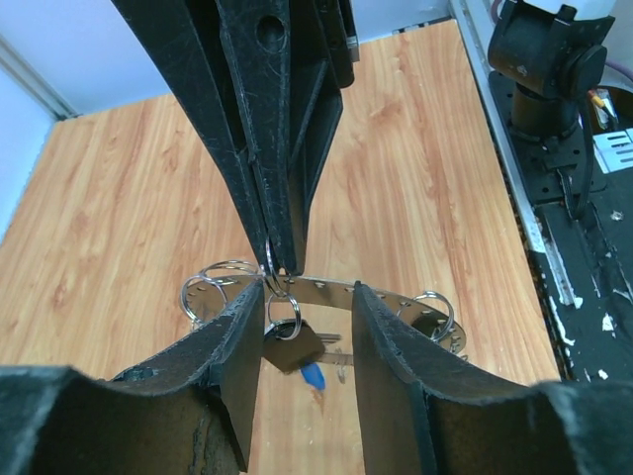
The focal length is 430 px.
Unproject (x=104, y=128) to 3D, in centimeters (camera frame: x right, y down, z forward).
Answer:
(-36.2, -18.6, 72.2)

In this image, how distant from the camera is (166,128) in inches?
26.34

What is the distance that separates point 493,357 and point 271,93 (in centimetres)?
32.5

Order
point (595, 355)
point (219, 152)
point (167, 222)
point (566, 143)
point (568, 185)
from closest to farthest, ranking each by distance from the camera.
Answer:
point (219, 152), point (595, 355), point (568, 185), point (566, 143), point (167, 222)

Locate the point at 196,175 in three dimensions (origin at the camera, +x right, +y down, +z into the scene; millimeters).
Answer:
(-167, -86, 593)

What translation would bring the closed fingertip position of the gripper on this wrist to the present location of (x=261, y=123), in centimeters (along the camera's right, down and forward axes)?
(-1.4, -5.4, -1.7)

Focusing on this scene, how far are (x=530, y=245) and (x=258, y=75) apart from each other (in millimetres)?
367

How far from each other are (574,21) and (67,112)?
0.837 metres

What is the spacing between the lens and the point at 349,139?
0.547 m

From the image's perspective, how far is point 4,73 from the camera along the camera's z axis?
0.721 m

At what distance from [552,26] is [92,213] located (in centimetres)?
59.7

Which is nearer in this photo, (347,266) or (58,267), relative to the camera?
(347,266)

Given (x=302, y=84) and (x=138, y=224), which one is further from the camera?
(x=138, y=224)

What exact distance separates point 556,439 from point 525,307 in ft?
1.275

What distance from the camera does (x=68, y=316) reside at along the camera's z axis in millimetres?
526

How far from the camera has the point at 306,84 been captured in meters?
0.158

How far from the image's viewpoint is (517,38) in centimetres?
36.9

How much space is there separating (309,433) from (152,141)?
1.637 feet

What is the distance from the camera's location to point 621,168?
1.377 feet

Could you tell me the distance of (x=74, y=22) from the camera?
684mm

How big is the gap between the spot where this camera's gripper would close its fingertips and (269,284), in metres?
0.016

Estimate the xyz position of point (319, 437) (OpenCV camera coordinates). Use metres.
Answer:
(0.003, 0.176, 0.372)

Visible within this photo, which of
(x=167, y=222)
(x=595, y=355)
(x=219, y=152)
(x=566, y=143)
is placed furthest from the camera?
(x=167, y=222)

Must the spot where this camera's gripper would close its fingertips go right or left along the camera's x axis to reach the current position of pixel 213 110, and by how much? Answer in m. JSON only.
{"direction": "left", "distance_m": 0.029}

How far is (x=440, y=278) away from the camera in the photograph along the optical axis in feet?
1.369

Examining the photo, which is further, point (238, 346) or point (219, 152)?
point (219, 152)

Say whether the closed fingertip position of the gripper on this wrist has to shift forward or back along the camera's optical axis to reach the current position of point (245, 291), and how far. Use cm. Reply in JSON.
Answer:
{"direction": "back", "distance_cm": 1.9}
